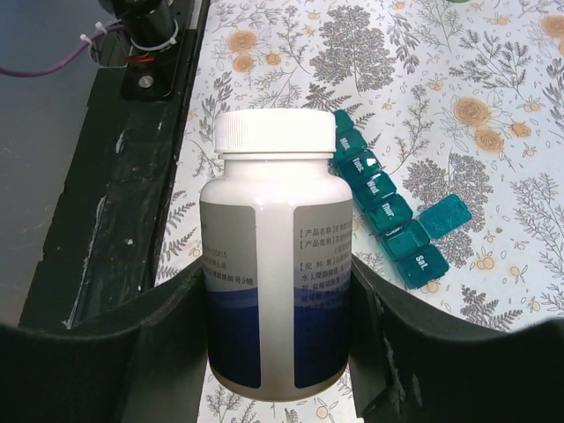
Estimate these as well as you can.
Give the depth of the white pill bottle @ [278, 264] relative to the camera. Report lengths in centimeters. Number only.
9.4
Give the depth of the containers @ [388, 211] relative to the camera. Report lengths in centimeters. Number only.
33.0
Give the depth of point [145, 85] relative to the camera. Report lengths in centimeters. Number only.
44.0
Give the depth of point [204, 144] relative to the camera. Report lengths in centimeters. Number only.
40.3
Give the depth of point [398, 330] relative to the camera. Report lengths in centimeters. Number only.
7.4
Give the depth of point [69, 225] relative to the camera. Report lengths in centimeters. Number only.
37.7
